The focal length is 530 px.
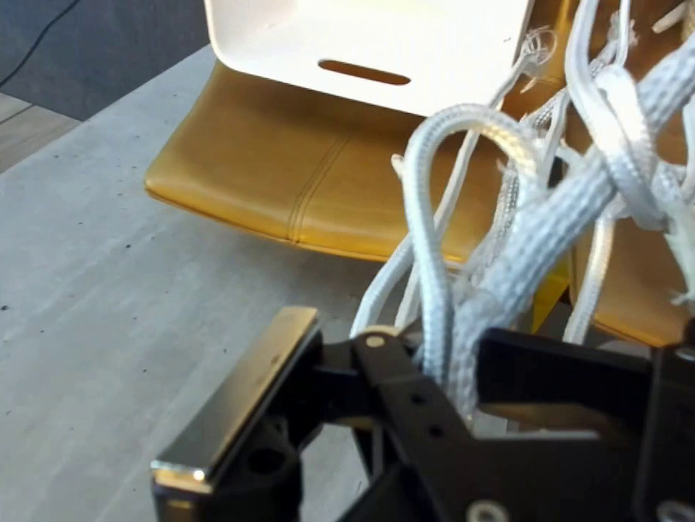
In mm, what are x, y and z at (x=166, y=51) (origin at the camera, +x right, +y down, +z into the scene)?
(-549, -637, 1632)

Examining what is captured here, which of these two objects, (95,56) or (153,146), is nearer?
(153,146)

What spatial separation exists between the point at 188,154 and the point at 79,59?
5.004 ft

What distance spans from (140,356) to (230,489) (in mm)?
504

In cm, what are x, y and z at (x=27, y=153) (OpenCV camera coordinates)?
(-101.5, -34.1, 171.9)

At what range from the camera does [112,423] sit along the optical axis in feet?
1.619

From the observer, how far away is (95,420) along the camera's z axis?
49.4 centimetres

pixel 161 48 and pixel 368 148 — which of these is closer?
pixel 368 148

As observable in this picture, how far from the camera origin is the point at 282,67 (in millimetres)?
530

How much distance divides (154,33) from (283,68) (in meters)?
1.290

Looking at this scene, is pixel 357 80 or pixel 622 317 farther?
pixel 357 80

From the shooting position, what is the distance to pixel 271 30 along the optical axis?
23.06 inches

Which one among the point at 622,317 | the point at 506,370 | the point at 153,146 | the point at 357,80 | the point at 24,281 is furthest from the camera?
the point at 153,146

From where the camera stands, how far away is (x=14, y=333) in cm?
55.3

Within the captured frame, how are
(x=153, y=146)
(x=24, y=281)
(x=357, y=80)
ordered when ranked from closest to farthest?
(x=357, y=80) → (x=24, y=281) → (x=153, y=146)

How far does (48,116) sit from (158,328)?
5.391ft

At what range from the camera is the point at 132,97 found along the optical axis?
2.963 ft

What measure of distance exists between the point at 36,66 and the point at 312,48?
1702 mm

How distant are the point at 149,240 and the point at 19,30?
1588 mm

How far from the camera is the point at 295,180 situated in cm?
52.0

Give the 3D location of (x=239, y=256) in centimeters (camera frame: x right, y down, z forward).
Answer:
(-13.4, -0.6, 66.5)

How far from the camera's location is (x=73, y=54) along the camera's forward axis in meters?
1.770

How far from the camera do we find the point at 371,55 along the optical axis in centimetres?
56.3
